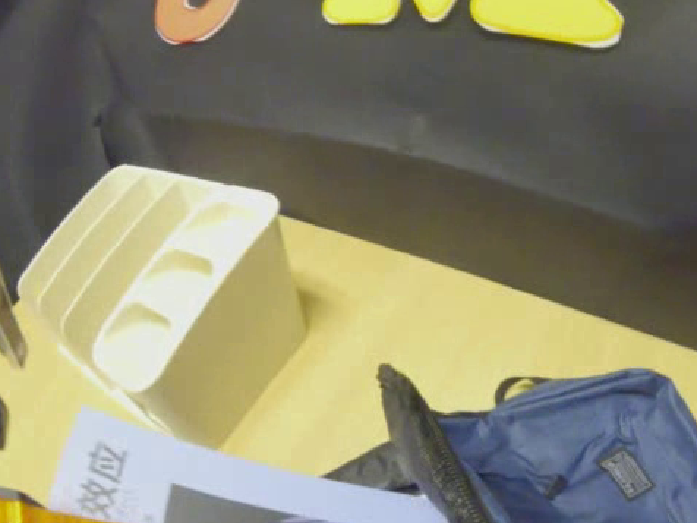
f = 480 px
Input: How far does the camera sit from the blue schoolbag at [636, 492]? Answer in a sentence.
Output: The camera is separated from the blue schoolbag at [636, 492] by 272 mm.
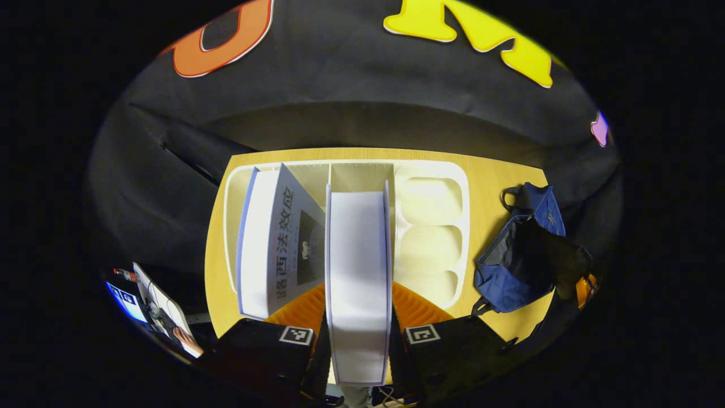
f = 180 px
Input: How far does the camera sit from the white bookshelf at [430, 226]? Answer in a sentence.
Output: The camera is separated from the white bookshelf at [430, 226] by 211 mm.
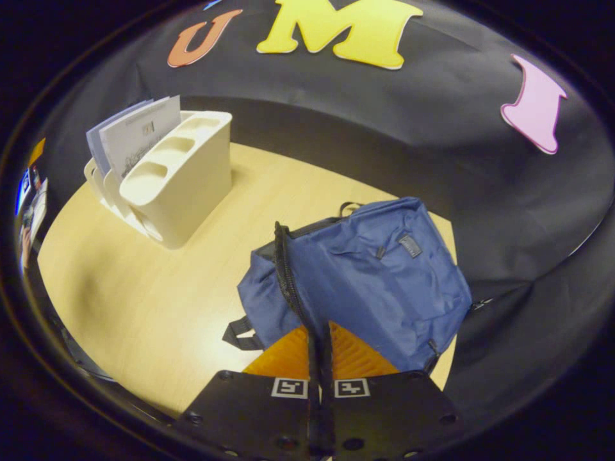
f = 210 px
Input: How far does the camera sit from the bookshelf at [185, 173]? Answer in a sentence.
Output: The camera is separated from the bookshelf at [185, 173] by 271 mm.
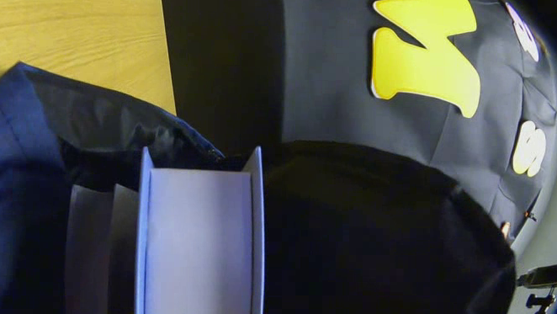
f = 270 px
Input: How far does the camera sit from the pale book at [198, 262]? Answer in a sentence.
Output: The camera is separated from the pale book at [198, 262] by 77 mm.
